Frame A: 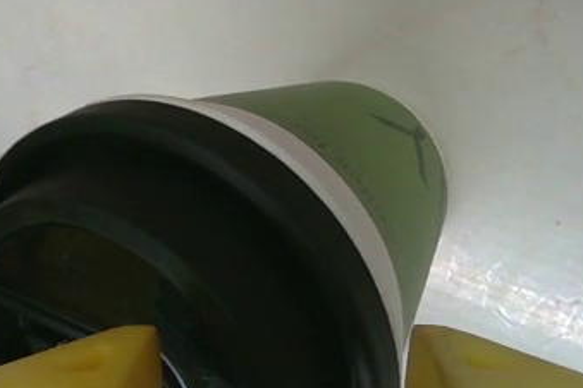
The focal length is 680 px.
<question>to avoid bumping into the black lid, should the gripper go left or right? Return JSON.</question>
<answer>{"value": "right"}</answer>
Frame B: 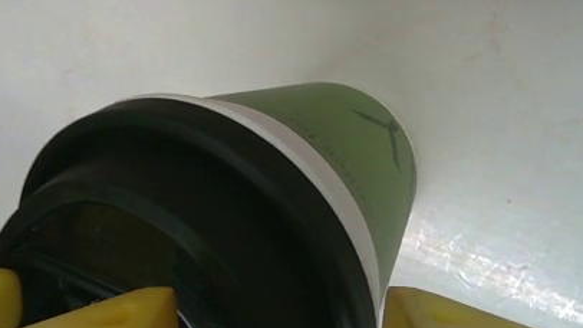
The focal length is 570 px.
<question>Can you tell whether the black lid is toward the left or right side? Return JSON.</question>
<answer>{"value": "left"}</answer>
